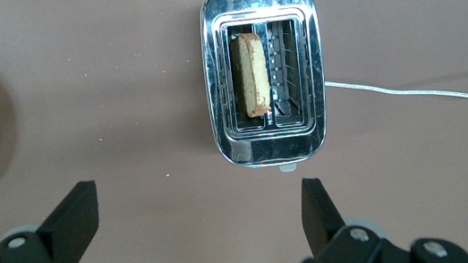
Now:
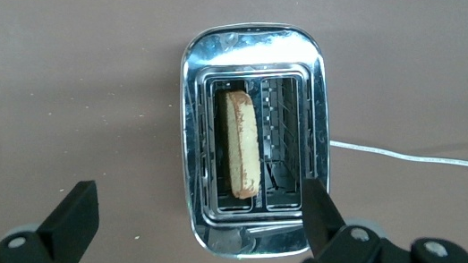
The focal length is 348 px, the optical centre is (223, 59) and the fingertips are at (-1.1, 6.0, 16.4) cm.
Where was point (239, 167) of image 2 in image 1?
[253, 89]
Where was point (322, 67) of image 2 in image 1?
[314, 9]
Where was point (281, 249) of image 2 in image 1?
[289, 156]
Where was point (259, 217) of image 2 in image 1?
[270, 133]
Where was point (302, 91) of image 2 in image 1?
[299, 30]
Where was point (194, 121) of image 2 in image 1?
[214, 59]
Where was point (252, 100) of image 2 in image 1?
[260, 38]
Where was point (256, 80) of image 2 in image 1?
[261, 23]
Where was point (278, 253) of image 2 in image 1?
[288, 159]
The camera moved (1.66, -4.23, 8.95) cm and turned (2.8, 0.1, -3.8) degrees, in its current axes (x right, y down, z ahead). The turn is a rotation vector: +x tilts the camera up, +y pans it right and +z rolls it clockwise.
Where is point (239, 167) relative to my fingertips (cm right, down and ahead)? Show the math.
Match in image 1: (253, 89)
Lens distortion: small
With the camera's turn undone = (253, 89) rotated by (-2.8, -0.1, 3.8) degrees = (250, 108)
Shift in y = 108 - 167 = -59 px
Pixels from centre = 108 - 59 = 49 px
Depth = (focal length · move down - pixels from centre · move ahead) / shift = (348 · (-4.23) - 49 · 8.95) / (-59) = (-1472.04 - 438.55) / (-59) = -1910.59 / (-59) = 32.4 cm
Right of the camera = (x - centre x) · depth / focal length = (239 - 223) · 32.4 / 348 = 1.5 cm
Down from the camera = (y - centre y) · depth / focal length = (167 - 59) · 32.4 / 348 = 10.1 cm
Offset = (right, down, depth) - fingertips = (1.5, 10.1, 32.4) - (-1.1, 6.0, 16.4) = (2.6, 4.1, 16.0) cm
Would the fingertips close on that exact spot? no
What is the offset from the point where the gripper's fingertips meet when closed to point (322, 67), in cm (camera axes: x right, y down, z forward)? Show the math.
Match in image 1: (314, 9)
Lens distortion: small
With the camera's turn undone = (314, 9) rotated by (-2.8, -0.1, 3.8) degrees = (315, 32)
Shift in y = 32 - 67 = -35 px
Pixels from centre = 32 - 59 = -27 px
Depth = (focal length · move down - pixels from centre · move ahead) / shift = (348 · (-4.23) - (-27) · 8.95) / (-35) = (-1472.04 - (-241.65)) / (-35) = -1230.39 / (-35) = 35.2 cm
Right of the camera = (x - centre x) · depth / focal length = (322 - 223) · 35.2 / 348 = 10.0 cm
Down from the camera = (y - centre y) · depth / focal length = (67 - 59) · 35.2 / 348 = 0.8 cm
Offset = (right, down, depth) - fingertips = (10.0, 0.8, 35.2) - (-1.1, 6.0, 16.4) = (11.1, -5.2, 18.8) cm
Would the fingertips close on that exact spot? no
